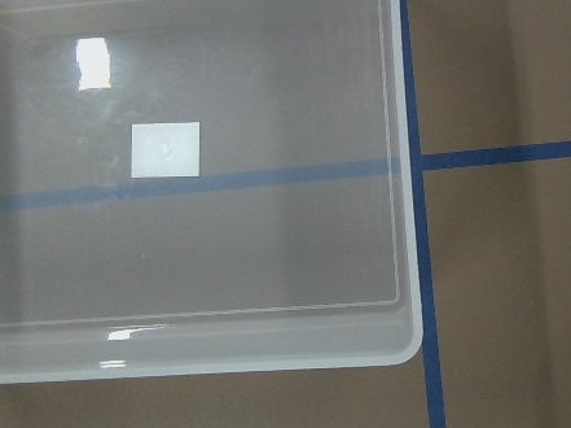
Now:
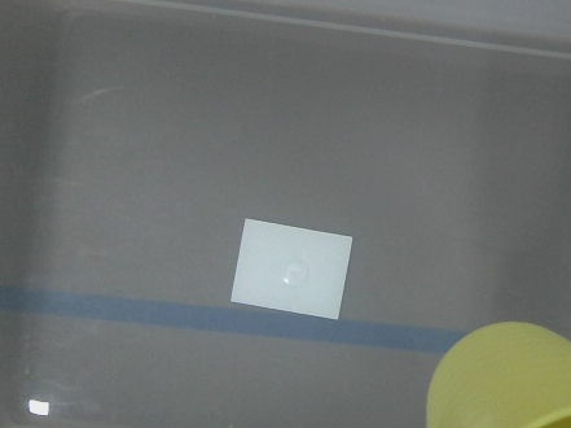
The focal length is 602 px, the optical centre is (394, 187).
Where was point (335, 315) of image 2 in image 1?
[197, 173]
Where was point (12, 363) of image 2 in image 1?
[5, 243]
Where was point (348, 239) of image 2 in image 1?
[197, 124]
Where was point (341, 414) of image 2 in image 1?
[210, 236]
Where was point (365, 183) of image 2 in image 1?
[202, 88]
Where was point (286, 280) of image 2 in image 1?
[163, 157]
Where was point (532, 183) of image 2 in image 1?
[305, 66]
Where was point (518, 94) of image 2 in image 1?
[286, 13]
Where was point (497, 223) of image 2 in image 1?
[288, 95]
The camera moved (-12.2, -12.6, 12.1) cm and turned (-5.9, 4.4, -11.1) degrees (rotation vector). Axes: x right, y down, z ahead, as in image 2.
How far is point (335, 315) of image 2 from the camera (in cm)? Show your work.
In image 1: (197, 173)
Lens distortion: small
Without the rotation = (197, 173) rotated by (5.9, -4.4, 11.1) degrees = (155, 66)
Disparity in y = 66 - 315 = -249 px
Pixels from centre = 66 - 187 = -121 px
Depth = (focal length * move down - pixels from centre * move ahead) / disparity = (602 * (-12.6) - (-121) * 12.1) / (-249) = (-7585.2 - (-1464.1)) / (-249) = -6121.1 / (-249) = 24.6 cm
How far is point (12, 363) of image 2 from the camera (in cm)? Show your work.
In image 1: (5, 243)
Lens distortion: small
Without the rotation = (5, 243) rotated by (5.9, -4.4, 11.1) degrees = (-63, 98)
Disparity in y = 98 - 363 = -265 px
Pixels from centre = 98 - 187 = -89 px
Depth = (focal length * move down - pixels from centre * move ahead) / disparity = (602 * (-12.6) - (-89) * 12.1) / (-265) = (-7585.2 - (-1076.9)) / (-265) = -6508.3 / (-265) = 24.6 cm
